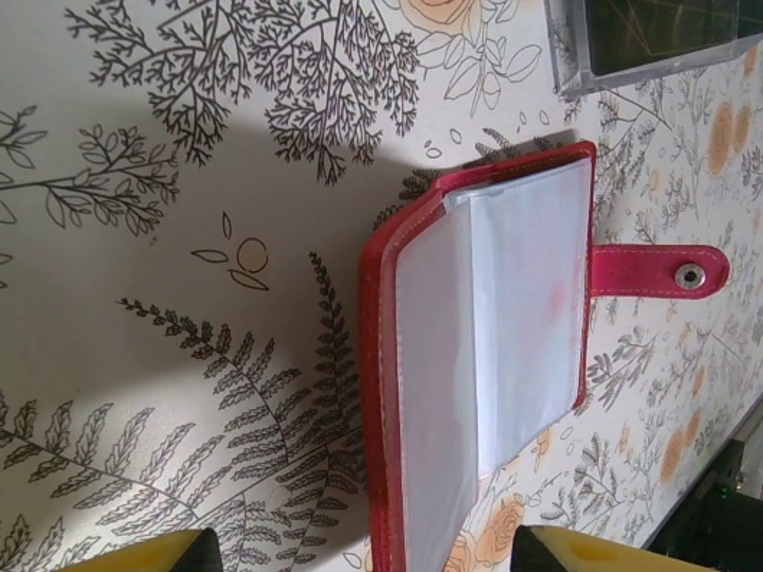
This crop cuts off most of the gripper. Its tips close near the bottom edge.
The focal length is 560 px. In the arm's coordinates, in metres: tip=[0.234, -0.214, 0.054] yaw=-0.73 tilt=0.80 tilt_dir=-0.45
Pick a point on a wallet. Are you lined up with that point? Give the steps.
Wallet: at (484, 274)
Where the gripper would land if lowered straight down: (229, 472)
Gap right in the image: about 0.079 m
Gap up in the image: about 0.036 m
Image right, in the arm's axes = (cos(yaw), sin(yaw)) = (cos(-0.73), sin(-0.73)) = (0.745, -0.667)
Image up, in the arm's axes = (-sin(yaw), cos(yaw)) = (0.667, 0.745)
Move = gap right * image right + gap up * image up = 0.079 * (0.745, -0.667) + 0.036 * (0.667, 0.745) = (0.083, -0.026) m
Goal = tip + move = (0.234, -0.214) + (0.083, -0.026) = (0.317, -0.240) m
Distance to move = sqrt(0.083^2 + (-0.026)^2) = 0.087 m
Lined up (within 0.02 m)? 0.087 >= 0.02, so no
